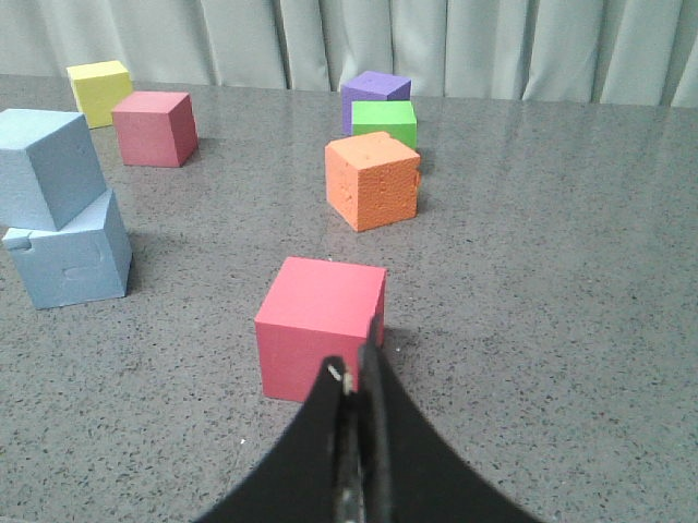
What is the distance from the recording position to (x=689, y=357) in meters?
0.341

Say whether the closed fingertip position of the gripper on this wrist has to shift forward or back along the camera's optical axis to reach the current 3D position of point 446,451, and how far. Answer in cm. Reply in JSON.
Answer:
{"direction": "back", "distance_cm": 4.0}

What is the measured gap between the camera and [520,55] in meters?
0.708

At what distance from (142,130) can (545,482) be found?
1.563ft

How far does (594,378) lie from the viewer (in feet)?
1.072

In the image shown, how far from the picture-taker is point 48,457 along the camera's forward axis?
0.287m

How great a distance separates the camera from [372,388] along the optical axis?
9.6 centimetres

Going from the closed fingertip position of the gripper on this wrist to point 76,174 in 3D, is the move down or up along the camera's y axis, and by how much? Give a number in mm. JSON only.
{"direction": "up", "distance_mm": 83}

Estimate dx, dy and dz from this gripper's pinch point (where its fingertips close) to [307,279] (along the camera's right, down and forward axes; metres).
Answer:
(-0.025, -0.014, 0.196)

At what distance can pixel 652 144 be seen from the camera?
2.010 feet

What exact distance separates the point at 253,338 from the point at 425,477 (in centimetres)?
29.8

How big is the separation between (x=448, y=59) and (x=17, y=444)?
645 mm

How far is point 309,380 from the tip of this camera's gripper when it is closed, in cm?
19.0

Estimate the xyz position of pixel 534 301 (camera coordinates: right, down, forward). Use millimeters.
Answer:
(136, 38, 387)

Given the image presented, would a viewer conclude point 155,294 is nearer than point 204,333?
No

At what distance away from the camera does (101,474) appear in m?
0.278

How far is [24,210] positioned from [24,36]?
1.998 feet

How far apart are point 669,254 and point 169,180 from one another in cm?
45.7

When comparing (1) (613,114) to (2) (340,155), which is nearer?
(2) (340,155)

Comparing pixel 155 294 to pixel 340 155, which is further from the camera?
pixel 340 155

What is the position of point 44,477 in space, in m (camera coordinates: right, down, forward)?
(-0.154, 0.117, 0.276)

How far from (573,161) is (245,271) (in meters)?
0.374

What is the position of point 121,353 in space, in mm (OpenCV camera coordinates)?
(-144, 67, 348)

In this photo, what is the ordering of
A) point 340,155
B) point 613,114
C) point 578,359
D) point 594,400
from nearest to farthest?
point 594,400, point 578,359, point 340,155, point 613,114

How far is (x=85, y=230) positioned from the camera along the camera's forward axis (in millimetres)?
359

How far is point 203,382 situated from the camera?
326mm

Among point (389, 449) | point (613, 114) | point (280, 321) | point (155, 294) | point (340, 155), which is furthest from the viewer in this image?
point (613, 114)
